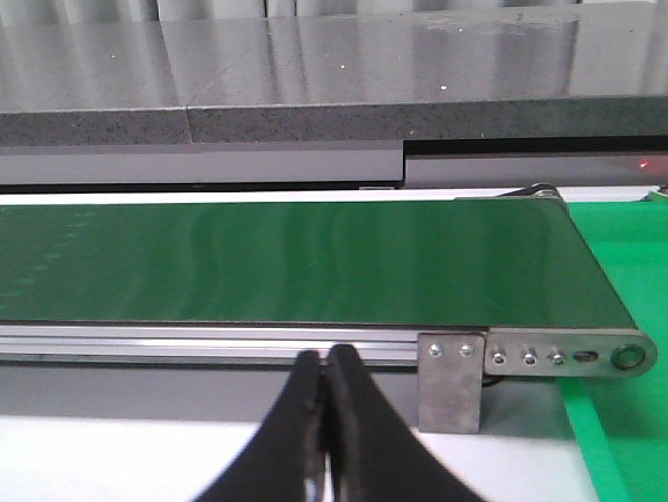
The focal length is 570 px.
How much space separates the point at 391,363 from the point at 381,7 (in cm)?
100.8

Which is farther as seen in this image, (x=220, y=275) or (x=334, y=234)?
(x=334, y=234)

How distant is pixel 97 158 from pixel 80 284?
12.62 inches

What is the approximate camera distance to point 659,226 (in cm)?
48.5

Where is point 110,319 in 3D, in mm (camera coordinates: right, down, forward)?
(-124, 38, 316)

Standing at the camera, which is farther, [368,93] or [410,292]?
[368,93]

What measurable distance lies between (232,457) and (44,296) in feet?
0.48

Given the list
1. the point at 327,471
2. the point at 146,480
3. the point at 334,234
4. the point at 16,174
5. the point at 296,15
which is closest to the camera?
the point at 327,471

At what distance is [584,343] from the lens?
0.948ft

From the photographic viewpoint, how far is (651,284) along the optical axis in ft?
1.45

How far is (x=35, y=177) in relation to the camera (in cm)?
64.4

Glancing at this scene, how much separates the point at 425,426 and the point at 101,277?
0.21 m

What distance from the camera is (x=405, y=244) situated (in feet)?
1.22

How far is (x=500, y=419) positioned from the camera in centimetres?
33.7

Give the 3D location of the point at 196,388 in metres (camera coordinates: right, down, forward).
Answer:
(-0.089, 0.088, 0.369)

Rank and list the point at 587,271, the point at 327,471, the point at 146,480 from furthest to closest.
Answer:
the point at 587,271
the point at 146,480
the point at 327,471

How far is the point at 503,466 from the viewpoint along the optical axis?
1.014 ft

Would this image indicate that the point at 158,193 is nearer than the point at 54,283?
No

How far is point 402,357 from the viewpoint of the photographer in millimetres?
308

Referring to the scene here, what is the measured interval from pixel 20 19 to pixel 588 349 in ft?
4.45

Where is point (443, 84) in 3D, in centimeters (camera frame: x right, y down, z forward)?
(11.9, -18.1, 61.9)

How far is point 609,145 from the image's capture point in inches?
23.11

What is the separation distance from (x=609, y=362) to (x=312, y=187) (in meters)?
0.40
